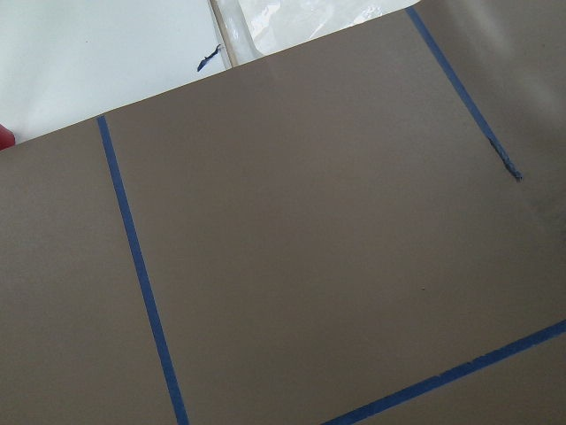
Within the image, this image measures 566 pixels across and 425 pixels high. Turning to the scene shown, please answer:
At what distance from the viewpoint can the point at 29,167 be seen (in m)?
0.48

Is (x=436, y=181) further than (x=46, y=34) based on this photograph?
No

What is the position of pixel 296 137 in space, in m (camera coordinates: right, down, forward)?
(0.015, -0.088, 0.468)

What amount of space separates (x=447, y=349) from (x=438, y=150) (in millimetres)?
209

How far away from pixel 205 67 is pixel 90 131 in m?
0.22

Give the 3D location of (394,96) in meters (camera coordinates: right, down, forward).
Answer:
(0.129, -0.137, 0.477)

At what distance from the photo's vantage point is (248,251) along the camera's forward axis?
42.9cm

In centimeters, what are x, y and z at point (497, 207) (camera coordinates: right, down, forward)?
(22.3, -0.8, 42.8)

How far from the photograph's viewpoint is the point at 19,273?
0.44 metres

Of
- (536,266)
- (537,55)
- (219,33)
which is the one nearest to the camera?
(536,266)

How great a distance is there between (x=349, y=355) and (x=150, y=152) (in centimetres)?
30.8

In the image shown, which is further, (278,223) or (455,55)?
(455,55)

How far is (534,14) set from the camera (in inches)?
19.76

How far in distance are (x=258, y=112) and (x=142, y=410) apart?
33.5cm

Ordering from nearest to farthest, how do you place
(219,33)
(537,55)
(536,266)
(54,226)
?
(536,266)
(54,226)
(537,55)
(219,33)

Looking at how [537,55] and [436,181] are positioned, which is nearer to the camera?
[436,181]

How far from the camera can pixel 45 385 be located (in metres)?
0.40

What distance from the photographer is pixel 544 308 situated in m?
0.39

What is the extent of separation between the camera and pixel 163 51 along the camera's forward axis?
0.64 meters

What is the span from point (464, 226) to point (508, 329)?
107 mm

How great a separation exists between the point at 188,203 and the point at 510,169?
34.8cm

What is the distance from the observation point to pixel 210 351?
399 mm

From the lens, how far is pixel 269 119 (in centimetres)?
47.7
